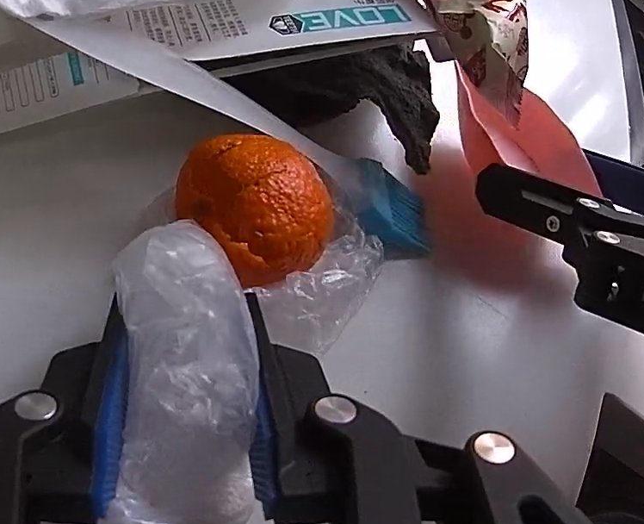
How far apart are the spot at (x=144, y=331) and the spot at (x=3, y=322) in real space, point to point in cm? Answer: 6.3
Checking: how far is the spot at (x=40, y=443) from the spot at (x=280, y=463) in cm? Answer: 3.7
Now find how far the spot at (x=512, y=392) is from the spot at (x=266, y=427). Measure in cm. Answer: 12.9
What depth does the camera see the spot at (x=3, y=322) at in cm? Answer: 12.8
